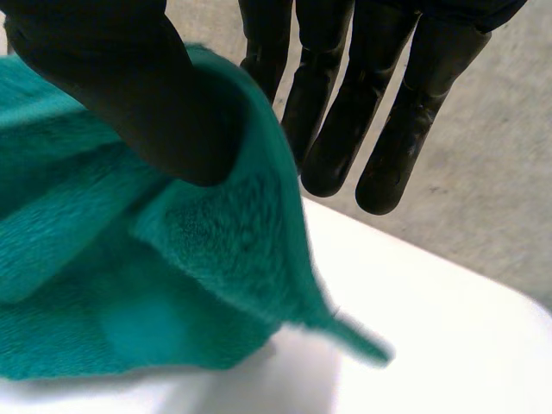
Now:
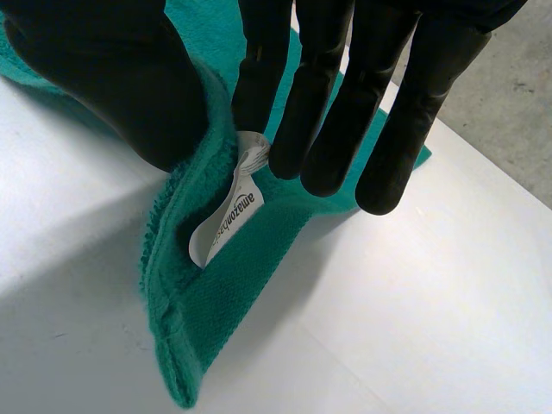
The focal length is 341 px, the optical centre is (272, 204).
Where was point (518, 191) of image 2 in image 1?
[471, 280]
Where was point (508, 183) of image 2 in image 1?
[460, 276]
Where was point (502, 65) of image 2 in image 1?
[414, 177]
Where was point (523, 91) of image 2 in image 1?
[439, 194]
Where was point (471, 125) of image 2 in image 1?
[409, 229]
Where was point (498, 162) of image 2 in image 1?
[444, 255]
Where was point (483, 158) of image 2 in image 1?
[429, 258]
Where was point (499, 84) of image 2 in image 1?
[418, 191]
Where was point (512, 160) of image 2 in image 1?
[456, 251]
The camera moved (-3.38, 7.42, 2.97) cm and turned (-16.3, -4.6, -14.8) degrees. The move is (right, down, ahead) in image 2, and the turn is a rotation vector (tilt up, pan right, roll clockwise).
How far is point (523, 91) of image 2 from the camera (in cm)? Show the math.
Same point in image 1: (439, 194)
Lens distortion: small
Corrected for the turn = (439, 194) rotated by (16.3, 4.6, 14.8) degrees = (490, 143)
Shift in y = 143 - 91 = 52 px
Pixels from centre = 143 - 204 = -61 px
Depth = (focal length * move down - pixels from centre * move ahead) / shift = (341 * 7.42 - (-61) * 2.97) / 52 = (2530.22 - (-181.17)) / 52 = 2711.39 / 52 = 52.1 cm
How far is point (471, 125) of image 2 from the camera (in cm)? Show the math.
Same point in image 1: (409, 229)
Lens distortion: small
Corrected for the turn = (409, 229) rotated by (16.3, 4.6, 14.8) degrees = (444, 171)
Shift in y = 171 - 125 = 46 px
Pixels from centre = 171 - 204 = -33 px
Depth = (focal length * move down - pixels from centre * move ahead) / shift = (341 * 7.42 - (-33) * 2.97) / 46 = (2530.22 - (-98.01)) / 46 = 2628.23 / 46 = 57.1 cm
